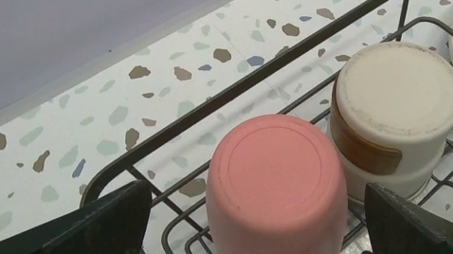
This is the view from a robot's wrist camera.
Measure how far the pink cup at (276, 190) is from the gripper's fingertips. Distance is 0.4 inches.
